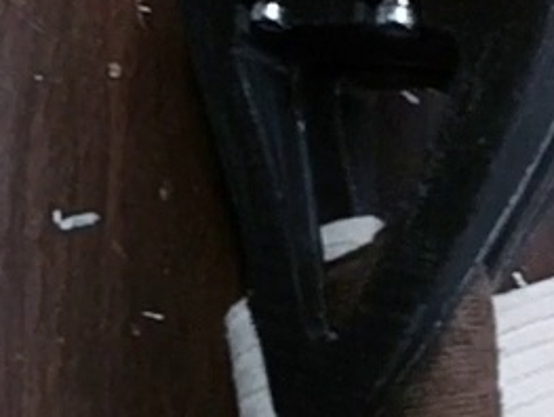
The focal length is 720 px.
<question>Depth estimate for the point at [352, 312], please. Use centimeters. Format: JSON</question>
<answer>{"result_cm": 10}</answer>
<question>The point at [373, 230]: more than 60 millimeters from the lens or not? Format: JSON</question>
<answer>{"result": true}</answer>
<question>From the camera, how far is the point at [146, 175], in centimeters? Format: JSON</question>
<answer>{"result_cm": 13}</answer>
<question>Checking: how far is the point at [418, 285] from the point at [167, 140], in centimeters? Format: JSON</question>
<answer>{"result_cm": 6}</answer>
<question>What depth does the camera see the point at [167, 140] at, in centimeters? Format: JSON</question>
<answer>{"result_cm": 13}</answer>
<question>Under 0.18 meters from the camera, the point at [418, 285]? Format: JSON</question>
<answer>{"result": true}</answer>
